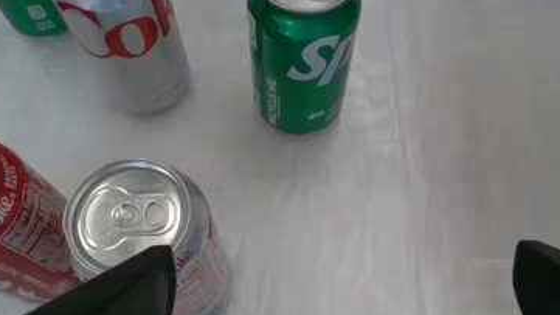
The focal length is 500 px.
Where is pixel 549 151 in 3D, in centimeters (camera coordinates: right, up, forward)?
(20.0, 0.5, 36.2)

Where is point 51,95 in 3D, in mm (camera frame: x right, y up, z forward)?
(-175, 47, 395)

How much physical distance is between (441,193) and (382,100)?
8.7 cm

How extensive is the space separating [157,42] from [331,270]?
18.3 centimetres

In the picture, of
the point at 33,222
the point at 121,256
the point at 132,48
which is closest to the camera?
the point at 121,256

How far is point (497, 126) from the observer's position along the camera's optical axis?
37.3 cm

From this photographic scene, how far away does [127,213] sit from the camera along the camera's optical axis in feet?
0.702

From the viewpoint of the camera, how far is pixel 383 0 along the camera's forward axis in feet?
1.431

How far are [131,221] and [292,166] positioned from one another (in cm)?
16.5

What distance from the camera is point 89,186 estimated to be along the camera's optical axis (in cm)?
21.9

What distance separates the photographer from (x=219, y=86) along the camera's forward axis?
396mm

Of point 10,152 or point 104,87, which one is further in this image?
point 104,87

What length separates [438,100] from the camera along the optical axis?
0.386 metres

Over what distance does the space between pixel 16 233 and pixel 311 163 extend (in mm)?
195

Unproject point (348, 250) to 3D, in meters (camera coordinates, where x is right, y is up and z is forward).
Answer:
(0.046, -0.062, 0.329)

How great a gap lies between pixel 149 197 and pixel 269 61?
124 millimetres

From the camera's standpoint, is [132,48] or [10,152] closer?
[10,152]

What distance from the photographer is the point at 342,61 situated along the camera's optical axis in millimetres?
304

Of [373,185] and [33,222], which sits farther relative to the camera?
[373,185]

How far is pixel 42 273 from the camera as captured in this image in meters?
0.266

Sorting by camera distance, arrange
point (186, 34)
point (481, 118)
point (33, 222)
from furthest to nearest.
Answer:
point (186, 34), point (481, 118), point (33, 222)

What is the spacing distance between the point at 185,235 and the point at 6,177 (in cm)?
8.9

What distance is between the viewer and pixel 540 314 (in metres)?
0.093
